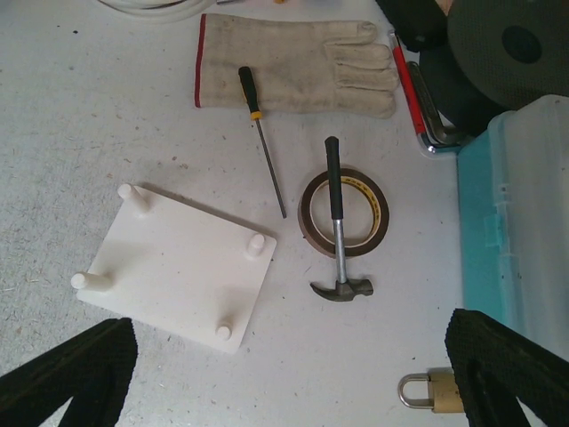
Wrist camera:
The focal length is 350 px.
up/down move to align with the thin screwdriver (tool frame) - Up: 2 centimeters.
the padlock depth from viewpoint - 35 centimeters.
sideways and up-down TCP shift to the work glove - Right: 3 centimeters, then up: 4 centimeters.
finger alignment to the padlock - Right: 16 centimeters, then down: 25 centimeters.
the hammer left-right offset from the gripper axis - Right: 6 centimeters.
lateral correction for the thin screwdriver - Left.
